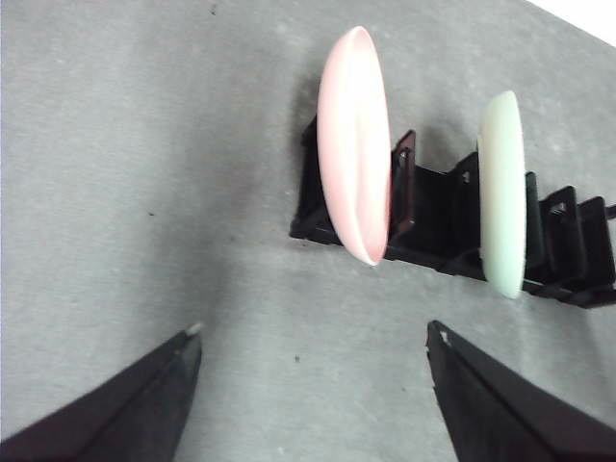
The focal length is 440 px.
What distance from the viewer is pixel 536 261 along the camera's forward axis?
1.463 ft

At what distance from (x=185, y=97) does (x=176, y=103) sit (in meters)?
0.01

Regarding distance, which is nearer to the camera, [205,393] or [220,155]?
[205,393]

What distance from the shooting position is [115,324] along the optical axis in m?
0.35

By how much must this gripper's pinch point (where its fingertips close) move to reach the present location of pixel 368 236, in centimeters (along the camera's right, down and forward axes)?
(4.4, -2.6, 24.4)

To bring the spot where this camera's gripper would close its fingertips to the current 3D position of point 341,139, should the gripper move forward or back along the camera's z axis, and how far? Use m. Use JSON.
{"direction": "forward", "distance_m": 0.179}

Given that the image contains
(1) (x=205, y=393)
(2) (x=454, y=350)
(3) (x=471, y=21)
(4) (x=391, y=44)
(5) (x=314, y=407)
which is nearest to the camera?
(2) (x=454, y=350)

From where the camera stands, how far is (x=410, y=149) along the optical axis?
0.43m

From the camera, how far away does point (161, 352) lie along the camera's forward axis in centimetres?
10.3

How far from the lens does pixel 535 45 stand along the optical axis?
27.41 inches

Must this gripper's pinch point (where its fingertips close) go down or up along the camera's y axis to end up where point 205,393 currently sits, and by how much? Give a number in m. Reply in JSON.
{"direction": "down", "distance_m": 0.101}

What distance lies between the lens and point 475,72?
0.62 m

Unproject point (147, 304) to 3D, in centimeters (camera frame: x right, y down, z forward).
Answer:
(-13.8, 6.0, 36.0)

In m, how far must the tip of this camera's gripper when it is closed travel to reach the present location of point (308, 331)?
0.29

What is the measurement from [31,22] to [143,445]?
451 mm

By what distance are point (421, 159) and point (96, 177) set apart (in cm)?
35.2

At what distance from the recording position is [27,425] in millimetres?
305

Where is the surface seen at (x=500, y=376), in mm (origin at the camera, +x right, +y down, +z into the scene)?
(37, 29, 89)

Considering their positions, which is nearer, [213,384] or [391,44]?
[213,384]

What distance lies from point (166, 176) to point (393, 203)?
0.740ft

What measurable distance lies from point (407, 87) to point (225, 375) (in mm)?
410

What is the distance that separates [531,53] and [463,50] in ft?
0.47

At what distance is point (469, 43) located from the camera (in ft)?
2.08

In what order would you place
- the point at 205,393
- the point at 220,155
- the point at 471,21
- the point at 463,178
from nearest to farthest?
the point at 205,393 < the point at 220,155 < the point at 463,178 < the point at 471,21

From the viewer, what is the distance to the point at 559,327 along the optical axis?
52.0cm

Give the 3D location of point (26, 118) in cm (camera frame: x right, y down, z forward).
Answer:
(-24.5, -9.6, 37.2)
